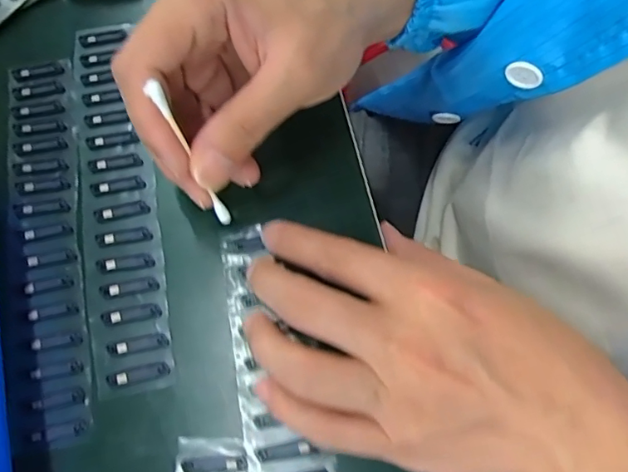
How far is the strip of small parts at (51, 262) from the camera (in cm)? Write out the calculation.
Opposite edges: (32, 79), (51, 447)
Actual size ≈ 18.0 cm
Apparent size = √((51 − 32)² + (447 − 79)²) = 368 px
Focal length ≈ 510 px
Distance from the camera = focal length × actual size ÷ apparent size = 510 × 18.0 ÷ 368 = 24.9 cm
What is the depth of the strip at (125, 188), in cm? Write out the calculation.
Opposite edges: (101, 28), (134, 394)
Actual size ≈ 18.5 cm
Apparent size = √((134 − 101)² + (394 − 28)²) = 367 px
Distance from the camera = focal length × actual size ÷ apparent size = 510 × 18.5 ÷ 367 = 25.7 cm
